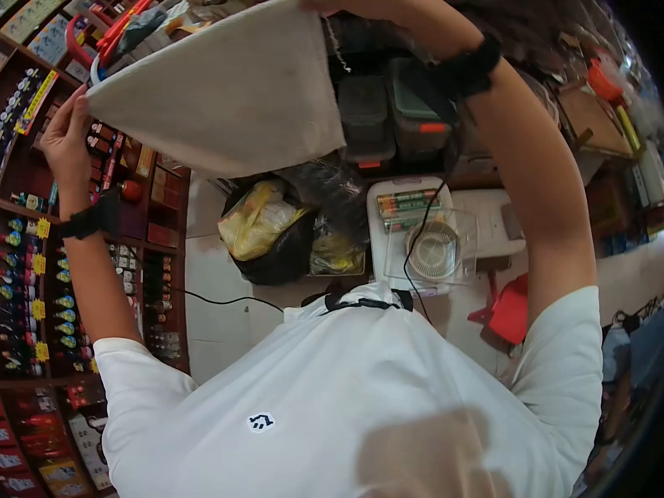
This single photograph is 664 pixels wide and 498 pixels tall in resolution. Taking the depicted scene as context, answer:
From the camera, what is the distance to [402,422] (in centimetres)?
17.2

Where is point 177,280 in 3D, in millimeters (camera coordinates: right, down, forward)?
(-1182, 253, 1702)

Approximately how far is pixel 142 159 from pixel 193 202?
58.1cm

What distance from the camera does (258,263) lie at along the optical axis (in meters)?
1.14

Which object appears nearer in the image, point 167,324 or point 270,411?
point 270,411

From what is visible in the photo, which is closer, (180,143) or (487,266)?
(180,143)

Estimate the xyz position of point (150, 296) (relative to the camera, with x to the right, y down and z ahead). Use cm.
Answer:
(-130.9, 36.2, 148.7)

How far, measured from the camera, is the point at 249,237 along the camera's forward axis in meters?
1.04

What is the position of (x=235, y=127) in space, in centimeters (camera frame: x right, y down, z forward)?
(-14.8, -19.1, 34.7)

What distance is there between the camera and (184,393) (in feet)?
0.85

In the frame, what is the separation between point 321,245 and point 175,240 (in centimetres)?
136.5

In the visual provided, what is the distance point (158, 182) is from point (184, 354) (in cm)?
139.6

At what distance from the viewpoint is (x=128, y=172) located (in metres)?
1.29

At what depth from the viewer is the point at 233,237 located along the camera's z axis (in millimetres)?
1063

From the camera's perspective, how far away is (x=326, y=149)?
0.46m

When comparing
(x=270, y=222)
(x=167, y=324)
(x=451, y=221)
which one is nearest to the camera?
(x=451, y=221)

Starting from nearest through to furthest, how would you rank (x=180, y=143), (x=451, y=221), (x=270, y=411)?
(x=270, y=411)
(x=180, y=143)
(x=451, y=221)

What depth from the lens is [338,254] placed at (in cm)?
116.5

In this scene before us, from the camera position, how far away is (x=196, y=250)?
5.677ft

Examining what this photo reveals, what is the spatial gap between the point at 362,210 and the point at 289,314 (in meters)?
0.58

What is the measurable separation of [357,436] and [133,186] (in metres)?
1.93

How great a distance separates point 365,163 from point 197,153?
748 millimetres

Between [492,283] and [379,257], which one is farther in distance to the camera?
[492,283]
